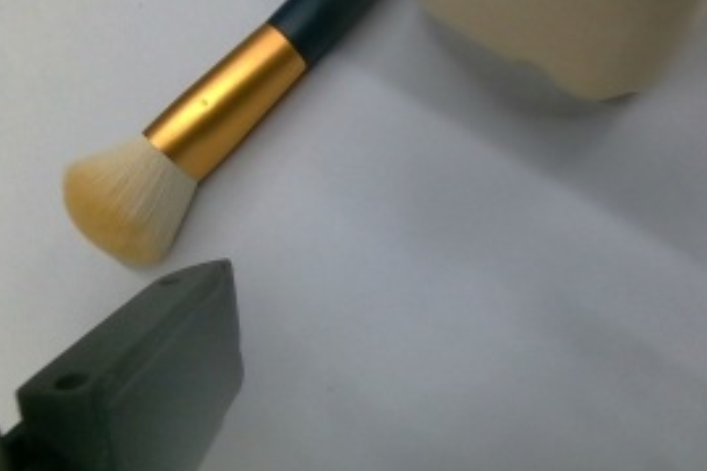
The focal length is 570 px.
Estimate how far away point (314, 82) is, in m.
0.171
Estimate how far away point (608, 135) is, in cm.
15.9
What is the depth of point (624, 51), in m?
0.129
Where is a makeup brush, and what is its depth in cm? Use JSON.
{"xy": [130, 185], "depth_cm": 14.3}
